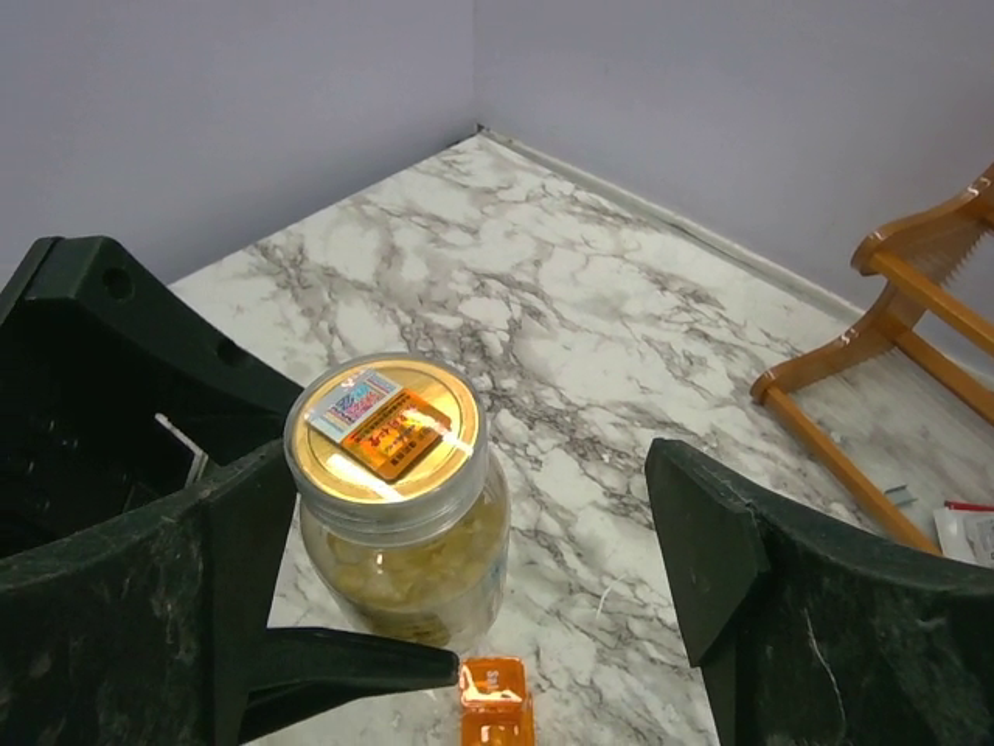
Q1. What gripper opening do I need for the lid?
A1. Roughly 36 millimeters

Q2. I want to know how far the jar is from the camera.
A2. Roughly 108 millimeters

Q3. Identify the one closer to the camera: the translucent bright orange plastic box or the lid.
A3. The lid

